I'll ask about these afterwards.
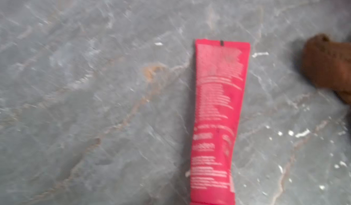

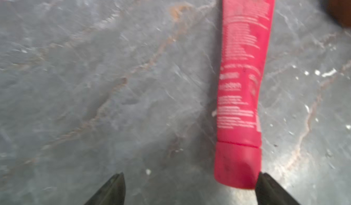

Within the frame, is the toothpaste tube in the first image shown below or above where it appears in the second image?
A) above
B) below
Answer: B
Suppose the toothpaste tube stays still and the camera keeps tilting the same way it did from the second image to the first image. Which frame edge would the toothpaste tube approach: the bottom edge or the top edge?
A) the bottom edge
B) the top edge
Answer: A
